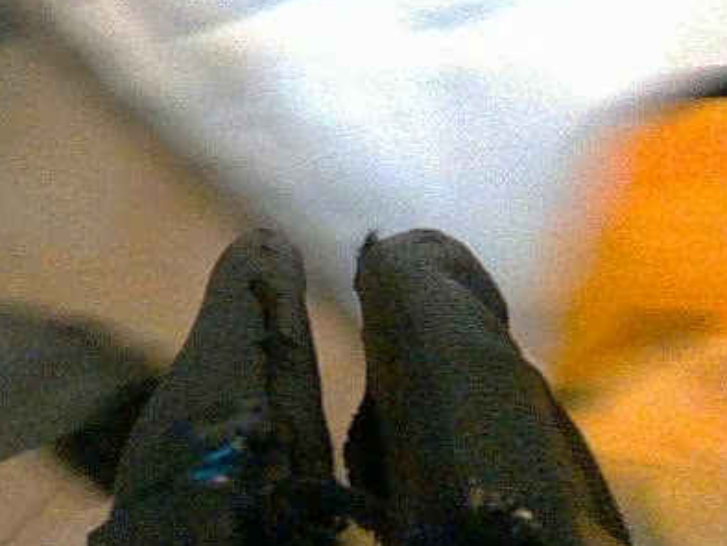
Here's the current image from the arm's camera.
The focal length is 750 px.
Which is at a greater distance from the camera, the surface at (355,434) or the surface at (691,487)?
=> The surface at (691,487)
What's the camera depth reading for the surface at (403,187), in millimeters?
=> 237 millimeters
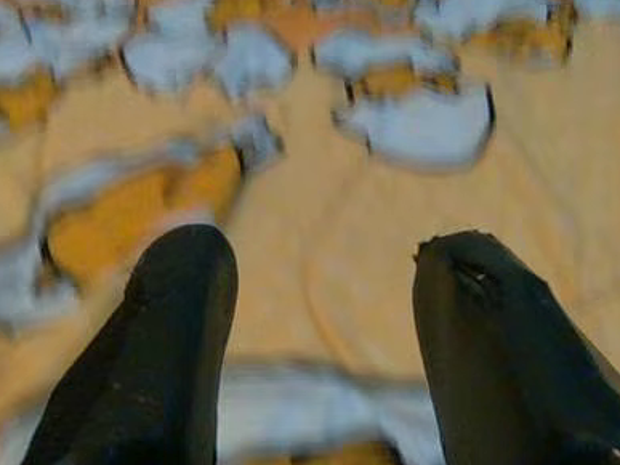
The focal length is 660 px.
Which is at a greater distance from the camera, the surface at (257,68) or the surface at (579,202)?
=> The surface at (257,68)
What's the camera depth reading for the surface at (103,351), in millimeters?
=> 71 millimeters
